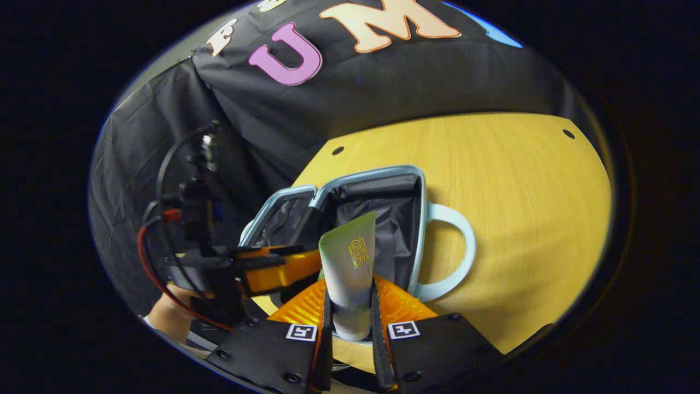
Q: Please report the distance between the lens and point column 398, row 310.
A: ~8.5 cm
Q: Please report the distance between the lens and point column 479, row 128.
A: ~38.2 cm
Q: Please report the distance between the lens and point column 324, row 320.
A: ~7.7 cm
Q: Please report the distance between the lens and point column 397, row 100.
A: ~50.1 cm
Q: Please report the distance between the lens and point column 278, row 135.
A: ~77.7 cm
